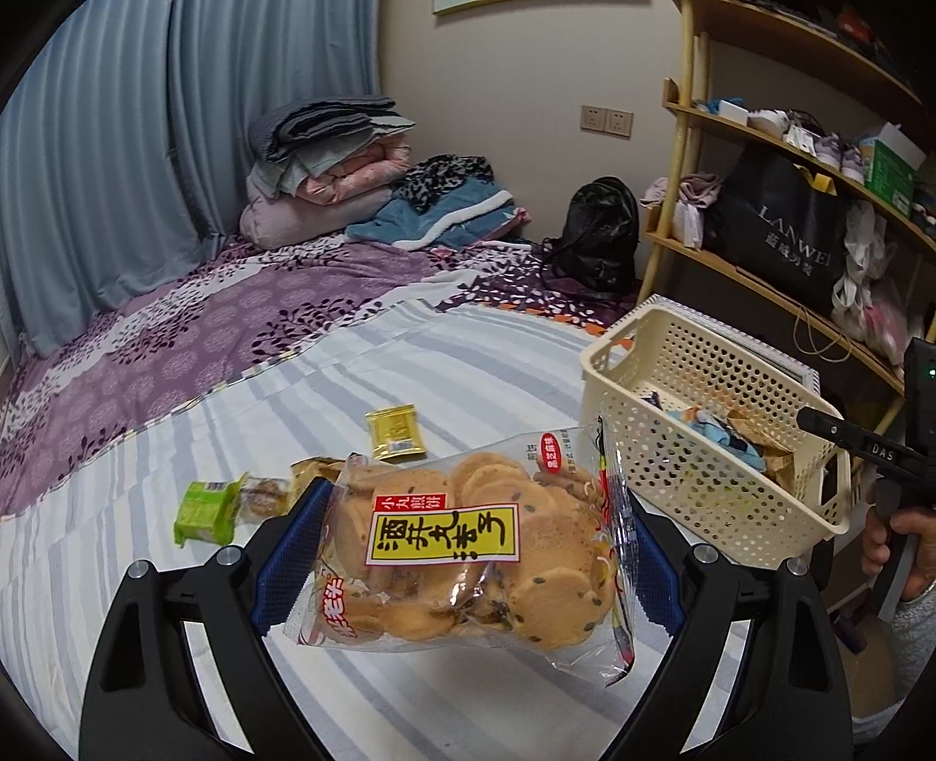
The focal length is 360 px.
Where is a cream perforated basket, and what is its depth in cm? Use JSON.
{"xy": [684, 474], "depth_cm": 24.6}
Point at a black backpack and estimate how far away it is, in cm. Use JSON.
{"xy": [596, 247], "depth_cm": 82.4}
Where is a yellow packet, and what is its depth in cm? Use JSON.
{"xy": [395, 432], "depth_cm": 35.4}
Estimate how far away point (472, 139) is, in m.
1.161
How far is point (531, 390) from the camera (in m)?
0.417
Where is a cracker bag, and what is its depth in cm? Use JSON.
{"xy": [498, 545], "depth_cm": 7.9}
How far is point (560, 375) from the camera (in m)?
0.437
